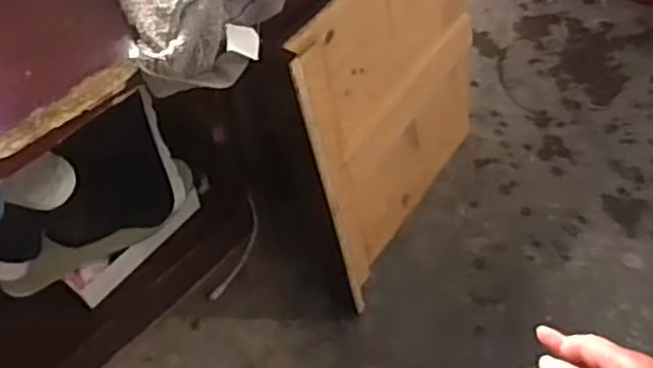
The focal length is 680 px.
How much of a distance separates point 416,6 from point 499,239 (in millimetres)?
421

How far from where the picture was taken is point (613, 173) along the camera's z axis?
3.594 feet

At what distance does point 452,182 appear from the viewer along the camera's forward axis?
3.632ft

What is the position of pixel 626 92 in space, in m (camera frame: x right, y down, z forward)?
(0.551, -0.166, 1.187)

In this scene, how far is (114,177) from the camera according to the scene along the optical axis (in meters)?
0.799

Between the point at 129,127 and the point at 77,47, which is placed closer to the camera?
the point at 77,47

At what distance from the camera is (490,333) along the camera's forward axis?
3.195ft

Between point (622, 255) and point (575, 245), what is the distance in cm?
7.1

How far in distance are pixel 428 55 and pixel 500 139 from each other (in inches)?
12.13

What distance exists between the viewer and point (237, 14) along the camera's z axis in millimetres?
498

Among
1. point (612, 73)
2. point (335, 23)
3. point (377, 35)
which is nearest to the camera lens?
point (335, 23)

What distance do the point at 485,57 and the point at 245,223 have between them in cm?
58.3

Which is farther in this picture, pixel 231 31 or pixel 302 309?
pixel 302 309

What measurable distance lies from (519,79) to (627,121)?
20.1cm

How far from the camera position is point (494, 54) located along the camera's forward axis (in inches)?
48.99

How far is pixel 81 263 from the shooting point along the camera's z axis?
832 millimetres

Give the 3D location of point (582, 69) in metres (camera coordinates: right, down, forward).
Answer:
(0.483, -0.215, 1.219)

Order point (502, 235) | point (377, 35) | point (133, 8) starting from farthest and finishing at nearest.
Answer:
point (502, 235) → point (377, 35) → point (133, 8)

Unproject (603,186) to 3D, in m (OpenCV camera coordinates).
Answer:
(0.459, 0.003, 1.092)

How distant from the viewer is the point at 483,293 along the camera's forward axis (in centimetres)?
101.5

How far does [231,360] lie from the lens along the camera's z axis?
96.9cm

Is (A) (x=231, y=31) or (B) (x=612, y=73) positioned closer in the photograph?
(A) (x=231, y=31)

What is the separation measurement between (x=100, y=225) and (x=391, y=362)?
437mm
